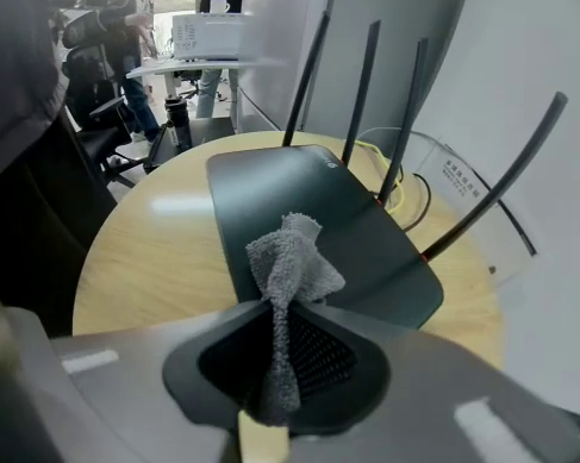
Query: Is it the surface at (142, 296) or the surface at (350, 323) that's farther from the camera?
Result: surface at (142, 296)
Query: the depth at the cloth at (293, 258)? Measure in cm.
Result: 11.7
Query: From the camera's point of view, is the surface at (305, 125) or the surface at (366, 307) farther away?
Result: surface at (305, 125)
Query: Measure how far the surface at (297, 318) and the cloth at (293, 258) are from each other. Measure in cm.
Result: 3.7
